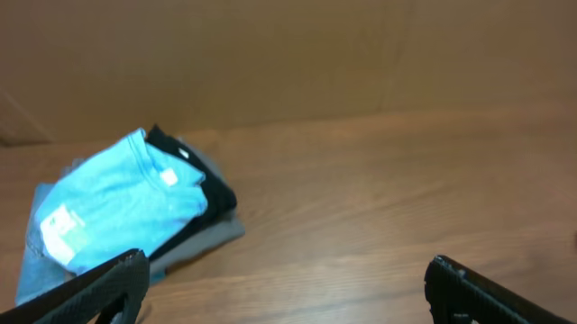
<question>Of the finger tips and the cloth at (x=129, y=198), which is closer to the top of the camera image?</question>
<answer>the cloth at (x=129, y=198)</answer>
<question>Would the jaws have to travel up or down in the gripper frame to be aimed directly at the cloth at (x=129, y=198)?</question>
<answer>down</answer>
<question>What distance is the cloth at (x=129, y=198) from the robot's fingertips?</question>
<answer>43.8 centimeters</answer>
